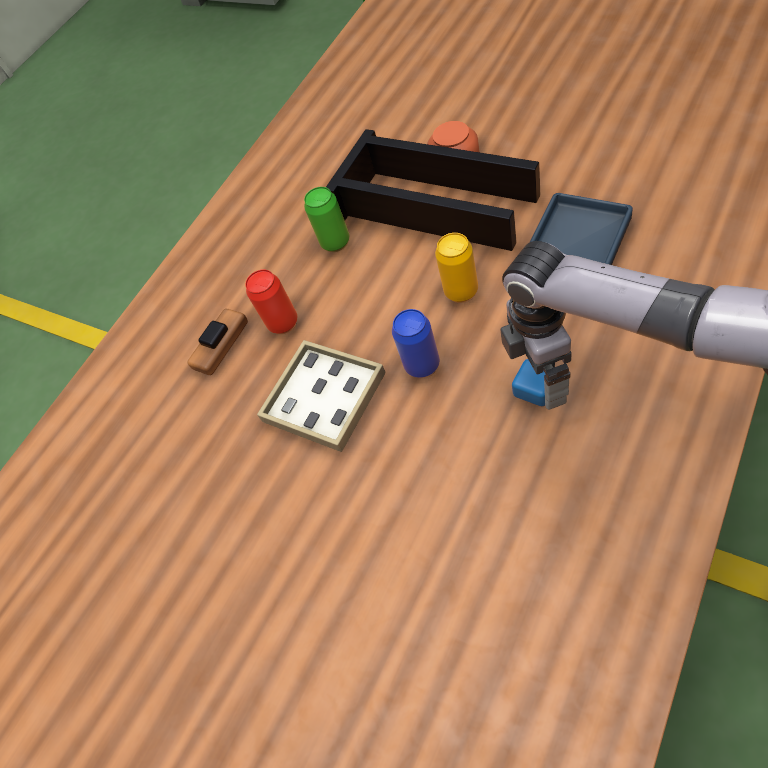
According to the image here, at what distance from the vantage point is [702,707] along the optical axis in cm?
150.7

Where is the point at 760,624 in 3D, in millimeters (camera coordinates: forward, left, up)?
(1567, -865, -553)

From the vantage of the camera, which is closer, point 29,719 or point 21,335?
point 29,719

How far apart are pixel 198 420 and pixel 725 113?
1107 mm

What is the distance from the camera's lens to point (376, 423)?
1.076 meters

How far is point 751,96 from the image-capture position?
1271 millimetres

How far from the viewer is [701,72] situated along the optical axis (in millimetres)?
1334

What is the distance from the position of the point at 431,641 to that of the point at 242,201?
0.970 meters

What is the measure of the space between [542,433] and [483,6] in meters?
1.142

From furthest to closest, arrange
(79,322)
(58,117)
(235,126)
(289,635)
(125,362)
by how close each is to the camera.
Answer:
(58,117) > (235,126) > (79,322) > (125,362) > (289,635)

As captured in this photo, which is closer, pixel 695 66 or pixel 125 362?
pixel 125 362

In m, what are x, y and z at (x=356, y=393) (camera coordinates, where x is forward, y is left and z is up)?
(1.100, 0.044, -0.015)

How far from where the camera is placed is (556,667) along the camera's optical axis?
0.838 metres

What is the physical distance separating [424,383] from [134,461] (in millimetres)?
501

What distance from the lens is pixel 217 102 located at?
3166mm

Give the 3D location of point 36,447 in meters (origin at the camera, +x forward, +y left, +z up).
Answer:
(1.202, 0.613, -0.112)

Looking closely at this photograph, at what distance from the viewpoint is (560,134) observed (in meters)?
1.329

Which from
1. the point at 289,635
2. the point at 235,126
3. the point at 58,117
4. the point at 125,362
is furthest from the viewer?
the point at 58,117

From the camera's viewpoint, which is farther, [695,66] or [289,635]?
[695,66]

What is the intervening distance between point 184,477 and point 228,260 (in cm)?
46.5

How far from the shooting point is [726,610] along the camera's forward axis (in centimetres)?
159.7

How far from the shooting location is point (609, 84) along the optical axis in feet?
4.507

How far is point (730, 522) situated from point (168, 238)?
221.8cm
